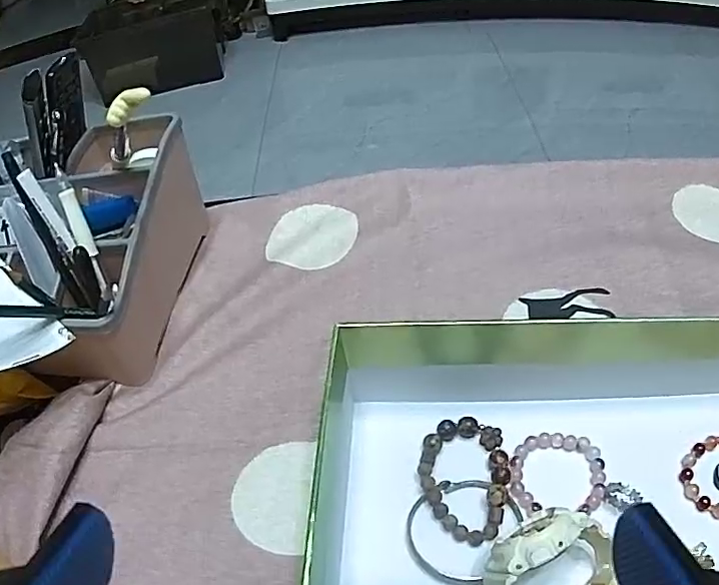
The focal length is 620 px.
[request] Am I right that the brown beads seen at [462, 474] is closer to the camera than the whole box seen at [326, 499], or not?
[reply] Nope.
[request] Estimate the true distance between the point at [587, 24] and the pink beads seen at [552, 474].
[reply] 173.7 centimeters.
[request] Is it more than 76 centimeters from the camera to the pink beads seen at [552, 474]?
[reply] Nope.
[request] I'd like to know the distance between the cream watch seen at [552, 579] and the point at [118, 455].
[reply] 26.1 centimeters.
[request] I'm trying to figure out if the point at [593, 382] or the cream watch seen at [552, 579] is closer to the camera. Which?
[reply] The cream watch seen at [552, 579].
[request] What's the distance to the point at [306, 461] from the camera position?
[reply] 33.7 centimeters.
[request] Say which is nearer to the lens: the point at [670, 476] or the point at [118, 455].
[reply] The point at [670, 476].
